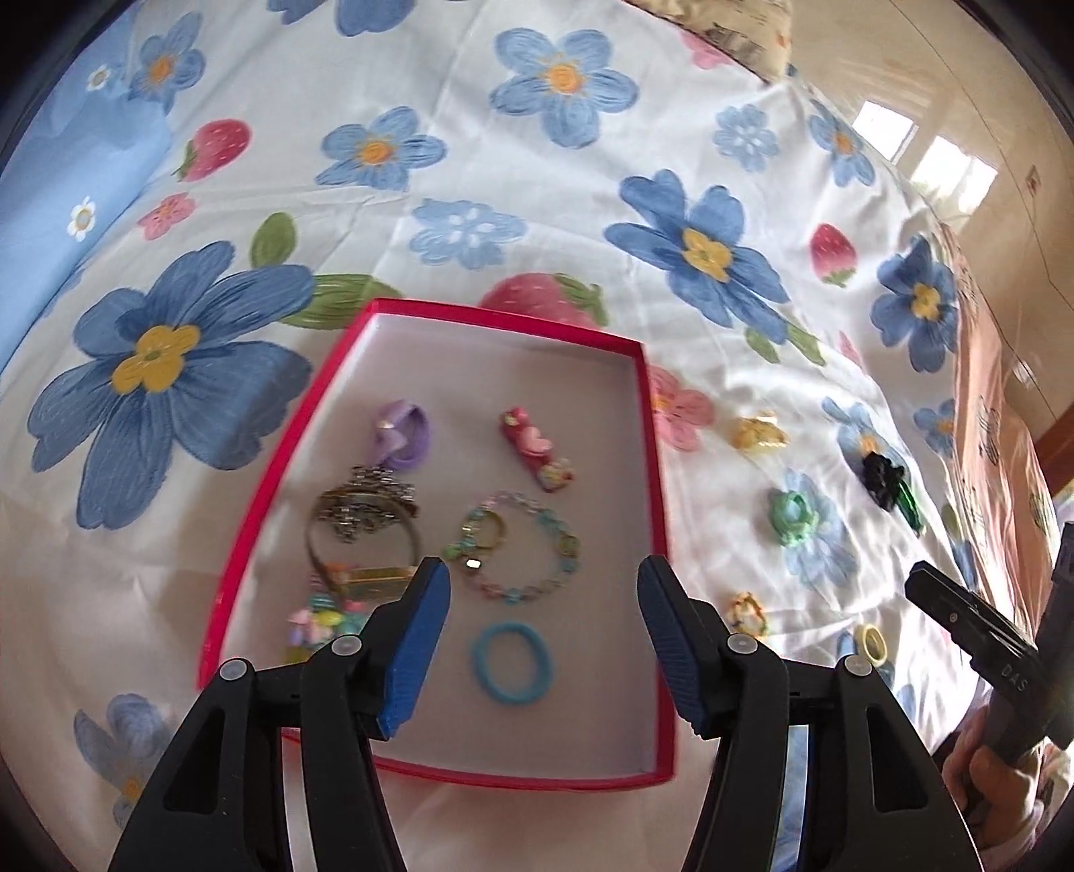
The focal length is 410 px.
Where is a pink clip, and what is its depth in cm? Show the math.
Position in the image: (554, 473)
Endpoints: (510, 410), (564, 486)
Size in the image = sqrt((564 - 510)^2 + (486 - 410)^2) = 93 px
True size: about 5.9 cm
Distance = focal length * true size / size in the image = 410 * 5.9 / 93 = 26.0 cm
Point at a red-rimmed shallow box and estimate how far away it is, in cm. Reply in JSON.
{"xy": [602, 728], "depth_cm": 16.7}
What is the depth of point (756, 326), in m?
0.44
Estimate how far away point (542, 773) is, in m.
0.15
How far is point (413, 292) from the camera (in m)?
0.33
